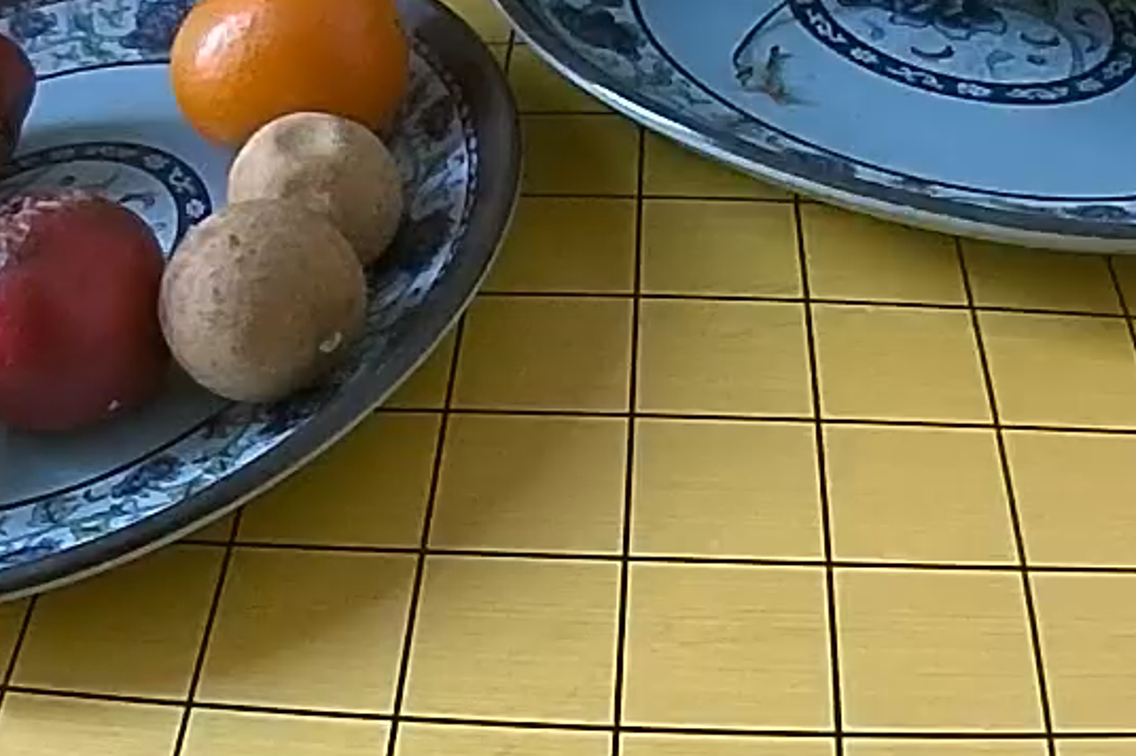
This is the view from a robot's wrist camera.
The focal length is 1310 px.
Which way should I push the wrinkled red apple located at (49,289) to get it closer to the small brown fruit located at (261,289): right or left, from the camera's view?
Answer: right
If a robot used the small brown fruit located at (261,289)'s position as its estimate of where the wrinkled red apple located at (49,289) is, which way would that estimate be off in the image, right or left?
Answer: right
